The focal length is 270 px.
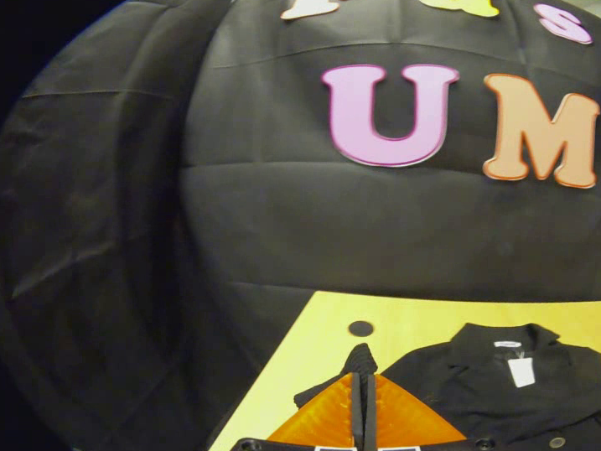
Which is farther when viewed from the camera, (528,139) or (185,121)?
(185,121)

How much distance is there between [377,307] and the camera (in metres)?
0.53

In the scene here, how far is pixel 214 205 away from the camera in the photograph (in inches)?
30.77

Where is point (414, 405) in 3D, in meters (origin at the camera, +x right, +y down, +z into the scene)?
(0.045, 0.089, 0.083)

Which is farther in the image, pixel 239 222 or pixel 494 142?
pixel 239 222

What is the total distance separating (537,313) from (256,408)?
0.63 meters

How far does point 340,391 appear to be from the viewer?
0.10m

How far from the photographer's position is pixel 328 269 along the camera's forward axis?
0.69 meters

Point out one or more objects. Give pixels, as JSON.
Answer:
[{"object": "sleeve", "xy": [360, 360]}]

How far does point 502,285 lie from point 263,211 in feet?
2.22

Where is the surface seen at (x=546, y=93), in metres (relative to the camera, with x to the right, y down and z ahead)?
(0.540, -0.400, 0.348)

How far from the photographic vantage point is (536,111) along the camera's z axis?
1.239 feet

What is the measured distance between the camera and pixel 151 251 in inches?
24.68

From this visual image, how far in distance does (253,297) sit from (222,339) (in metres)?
0.24

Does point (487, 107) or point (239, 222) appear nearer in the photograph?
point (487, 107)

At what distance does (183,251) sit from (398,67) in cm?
83.1

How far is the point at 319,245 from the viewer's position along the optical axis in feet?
2.24

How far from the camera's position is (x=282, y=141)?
0.66m
